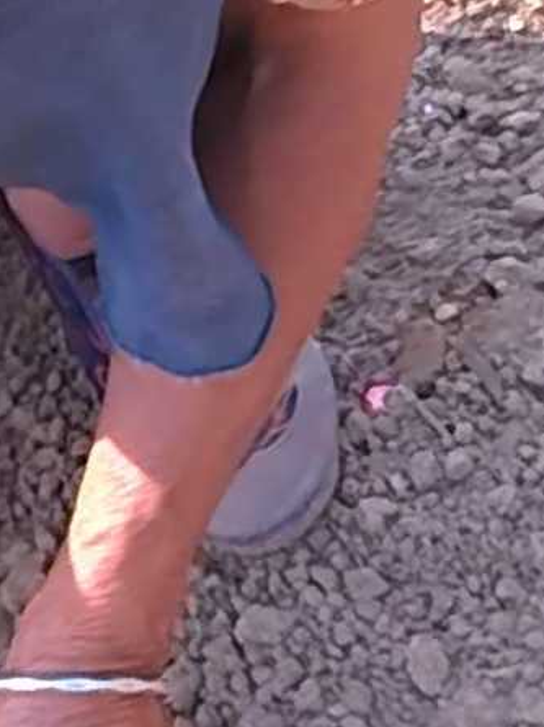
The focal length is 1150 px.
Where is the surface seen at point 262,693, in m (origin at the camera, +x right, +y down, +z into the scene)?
(-0.003, 0.127, 0.454)

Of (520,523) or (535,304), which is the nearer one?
(520,523)

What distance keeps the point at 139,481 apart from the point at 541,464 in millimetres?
190

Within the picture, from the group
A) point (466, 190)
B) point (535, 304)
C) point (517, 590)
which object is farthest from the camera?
point (466, 190)

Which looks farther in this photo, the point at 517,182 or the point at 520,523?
the point at 517,182

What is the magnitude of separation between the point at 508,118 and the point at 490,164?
34mm

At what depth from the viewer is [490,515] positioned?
0.465 metres

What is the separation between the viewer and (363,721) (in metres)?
0.447

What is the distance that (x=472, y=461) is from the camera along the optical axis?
0.481 meters

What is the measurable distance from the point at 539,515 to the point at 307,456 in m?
0.098

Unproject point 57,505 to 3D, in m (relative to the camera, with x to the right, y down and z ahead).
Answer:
(-0.091, 0.060, 0.504)

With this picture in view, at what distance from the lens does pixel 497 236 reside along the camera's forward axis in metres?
0.554

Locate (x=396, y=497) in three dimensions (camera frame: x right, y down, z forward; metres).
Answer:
(0.051, 0.055, 0.474)

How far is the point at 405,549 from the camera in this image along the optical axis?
46.4 centimetres

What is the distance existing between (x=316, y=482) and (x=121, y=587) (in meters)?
0.118

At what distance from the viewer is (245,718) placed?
17.77 inches

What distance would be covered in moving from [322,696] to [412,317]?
0.176 metres

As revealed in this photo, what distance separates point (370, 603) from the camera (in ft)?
1.518

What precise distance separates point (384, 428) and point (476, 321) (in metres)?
0.068

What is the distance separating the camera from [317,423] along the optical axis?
48.1 centimetres

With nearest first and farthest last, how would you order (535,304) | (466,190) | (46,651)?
(46,651), (535,304), (466,190)

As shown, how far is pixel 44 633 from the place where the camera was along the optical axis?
0.374 metres

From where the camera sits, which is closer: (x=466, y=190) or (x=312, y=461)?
(x=312, y=461)
